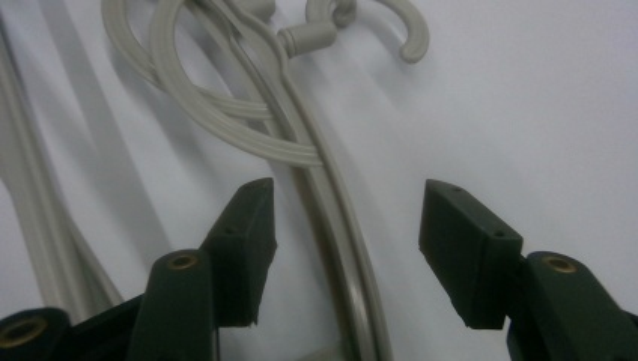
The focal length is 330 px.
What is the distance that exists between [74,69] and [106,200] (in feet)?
0.232

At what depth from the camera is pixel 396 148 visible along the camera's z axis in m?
0.162

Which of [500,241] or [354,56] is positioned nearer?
[500,241]

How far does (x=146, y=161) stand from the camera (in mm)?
142

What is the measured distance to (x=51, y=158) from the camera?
0.450ft

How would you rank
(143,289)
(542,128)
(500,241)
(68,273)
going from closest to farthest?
(500,241), (68,273), (143,289), (542,128)

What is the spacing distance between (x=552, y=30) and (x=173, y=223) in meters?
0.254

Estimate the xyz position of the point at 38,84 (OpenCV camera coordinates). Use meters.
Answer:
(-0.129, -0.044, 0.149)

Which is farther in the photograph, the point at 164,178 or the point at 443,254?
the point at 164,178

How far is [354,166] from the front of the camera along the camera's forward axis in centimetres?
15.5

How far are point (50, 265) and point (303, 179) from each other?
0.095m

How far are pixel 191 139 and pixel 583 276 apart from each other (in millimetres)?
144

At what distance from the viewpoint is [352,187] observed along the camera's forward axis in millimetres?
151

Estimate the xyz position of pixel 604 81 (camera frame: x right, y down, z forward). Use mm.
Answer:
(176, -61, 200)

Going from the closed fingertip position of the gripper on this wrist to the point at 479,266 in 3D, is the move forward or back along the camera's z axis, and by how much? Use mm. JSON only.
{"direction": "back", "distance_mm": 41}

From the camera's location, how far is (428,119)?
171 millimetres

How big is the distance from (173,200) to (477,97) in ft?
0.544

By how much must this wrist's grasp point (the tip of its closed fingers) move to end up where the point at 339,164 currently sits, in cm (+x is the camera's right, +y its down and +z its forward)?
(0.1, -1.4, 4.2)

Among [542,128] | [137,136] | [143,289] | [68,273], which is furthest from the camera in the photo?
[542,128]

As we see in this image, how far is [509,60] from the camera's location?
19.6cm

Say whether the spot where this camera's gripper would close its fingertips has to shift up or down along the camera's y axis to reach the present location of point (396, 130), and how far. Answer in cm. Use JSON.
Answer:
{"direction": "up", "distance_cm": 3.2}

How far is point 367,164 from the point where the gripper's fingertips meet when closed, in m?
0.049

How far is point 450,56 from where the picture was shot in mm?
191

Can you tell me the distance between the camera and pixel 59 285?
0.311 feet

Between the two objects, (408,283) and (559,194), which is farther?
(559,194)

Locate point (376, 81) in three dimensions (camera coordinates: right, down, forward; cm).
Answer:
(3.2, -5.3, 17.7)

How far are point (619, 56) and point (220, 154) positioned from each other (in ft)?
0.840
